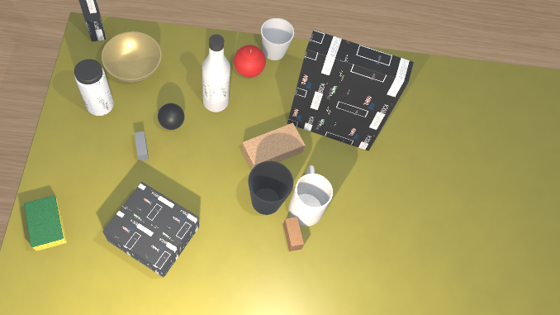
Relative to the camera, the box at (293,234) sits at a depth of 1.14 m.
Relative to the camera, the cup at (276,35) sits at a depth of 1.37 m.
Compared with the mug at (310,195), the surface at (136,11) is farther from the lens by 0.98 m.
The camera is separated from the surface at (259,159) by 1.21 m.
